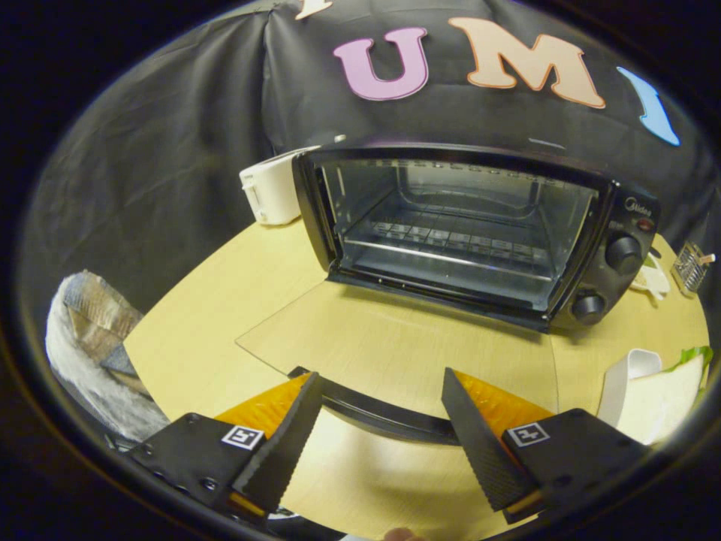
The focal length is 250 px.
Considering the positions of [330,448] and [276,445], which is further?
[330,448]

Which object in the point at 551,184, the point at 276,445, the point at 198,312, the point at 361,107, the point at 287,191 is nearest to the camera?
the point at 276,445

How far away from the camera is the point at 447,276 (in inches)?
10.72

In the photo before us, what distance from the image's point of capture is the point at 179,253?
0.601 m

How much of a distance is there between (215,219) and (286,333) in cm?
62.8

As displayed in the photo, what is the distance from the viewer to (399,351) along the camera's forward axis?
0.777ft

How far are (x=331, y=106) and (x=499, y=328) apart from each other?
839 millimetres

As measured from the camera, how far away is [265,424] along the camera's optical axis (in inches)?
3.13

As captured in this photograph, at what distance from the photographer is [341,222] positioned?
0.936ft

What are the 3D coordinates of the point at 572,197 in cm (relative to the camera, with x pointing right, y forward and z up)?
(19.2, 15.5, 8.2)

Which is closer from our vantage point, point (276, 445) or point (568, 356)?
point (276, 445)

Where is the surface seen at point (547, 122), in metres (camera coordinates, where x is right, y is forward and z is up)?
(0.439, 0.361, 0.435)

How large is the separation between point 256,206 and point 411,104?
51.9cm

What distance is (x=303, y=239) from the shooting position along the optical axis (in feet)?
1.473

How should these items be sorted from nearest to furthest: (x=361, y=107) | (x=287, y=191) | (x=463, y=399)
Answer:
(x=463, y=399)
(x=287, y=191)
(x=361, y=107)

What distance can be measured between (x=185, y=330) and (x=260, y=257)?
7.94 inches

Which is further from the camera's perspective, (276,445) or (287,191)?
(287,191)

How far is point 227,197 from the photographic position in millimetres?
705

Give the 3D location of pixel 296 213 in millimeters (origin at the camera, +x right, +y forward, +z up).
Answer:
(-146, 529, 146)

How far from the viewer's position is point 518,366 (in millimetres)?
191

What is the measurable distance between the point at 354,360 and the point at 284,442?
17.1 centimetres

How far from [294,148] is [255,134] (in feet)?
0.544

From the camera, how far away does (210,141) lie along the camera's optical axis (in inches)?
22.30
